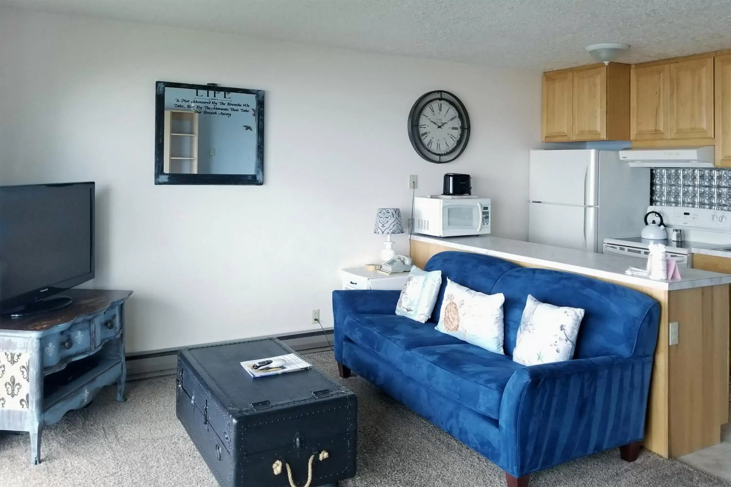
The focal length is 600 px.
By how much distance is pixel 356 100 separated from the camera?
470 cm

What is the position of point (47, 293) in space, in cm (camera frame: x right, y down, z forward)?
(-170, 26, 321)

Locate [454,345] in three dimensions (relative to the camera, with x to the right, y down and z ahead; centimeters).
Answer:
(48, 55, 325)

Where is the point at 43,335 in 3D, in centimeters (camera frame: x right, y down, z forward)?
(-149, 43, 279)

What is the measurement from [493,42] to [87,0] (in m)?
2.64

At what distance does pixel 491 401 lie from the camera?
2596 millimetres

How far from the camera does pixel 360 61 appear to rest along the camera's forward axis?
4.68m

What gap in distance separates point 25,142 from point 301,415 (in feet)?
8.30

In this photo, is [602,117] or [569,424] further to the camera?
[602,117]

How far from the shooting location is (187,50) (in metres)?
4.06

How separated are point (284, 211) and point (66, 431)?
2.05 m

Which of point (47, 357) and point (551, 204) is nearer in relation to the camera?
point (47, 357)

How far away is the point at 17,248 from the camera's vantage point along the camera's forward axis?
9.89 feet

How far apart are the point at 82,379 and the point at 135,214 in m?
1.20

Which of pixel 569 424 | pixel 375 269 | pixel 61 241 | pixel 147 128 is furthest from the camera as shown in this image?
pixel 375 269

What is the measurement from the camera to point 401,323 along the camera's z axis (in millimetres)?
3705

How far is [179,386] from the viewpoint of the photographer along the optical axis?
3133mm

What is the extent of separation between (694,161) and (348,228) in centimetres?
269

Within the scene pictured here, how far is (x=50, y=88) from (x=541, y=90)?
4.03 metres

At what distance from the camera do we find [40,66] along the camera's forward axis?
12.1ft

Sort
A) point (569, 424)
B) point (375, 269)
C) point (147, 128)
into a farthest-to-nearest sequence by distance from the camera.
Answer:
point (375, 269) → point (147, 128) → point (569, 424)

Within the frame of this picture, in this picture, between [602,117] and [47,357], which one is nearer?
[47,357]

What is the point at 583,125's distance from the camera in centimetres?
513
